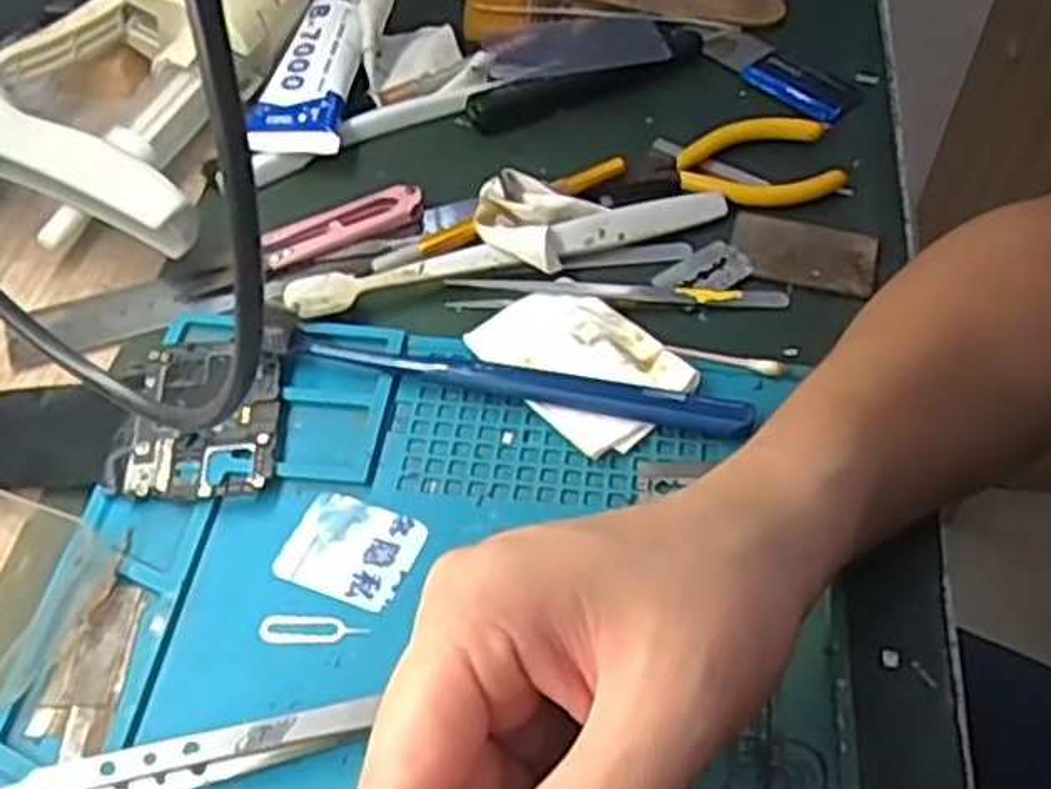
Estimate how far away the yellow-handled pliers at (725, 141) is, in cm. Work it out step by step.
Edges: (621, 187), (848, 187)
Actual size across the view: about 10.1 cm
Size in pixels = 848 - 621 = 227 px
Focal length: about 1000 px
Distance from the camera = focal length * actual size / size in pixels = 1000 * 10.1 / 227 = 44.5 cm
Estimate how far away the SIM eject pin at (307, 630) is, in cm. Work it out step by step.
Edges: (258, 631), (369, 631)
Actual size across the view: about 3.4 cm
Size in pixels = 369 - 258 = 111 px
Distance from the camera = focal length * actual size / size in pixels = 1000 * 3.4 / 111 = 30.6 cm
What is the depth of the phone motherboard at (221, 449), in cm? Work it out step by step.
Edges: (119, 431), (282, 430)
Actual size across the view: about 5.7 cm
Size in pixels = sqrt((282 - 119)^2 + (431 - 430)^2) = 163 px
Distance from the camera = focal length * actual size / size in pixels = 1000 * 5.7 / 163 = 35.0 cm
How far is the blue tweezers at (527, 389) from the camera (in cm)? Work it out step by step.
Edges: (299, 348), (755, 424)
Actual size across the view: about 16.7 cm
Size in pixels = sqrt((755 - 299)^2 + (424 - 348)^2) = 462 px
Distance from the camera = focal length * actual size / size in pixels = 1000 * 16.7 / 462 = 36.1 cm
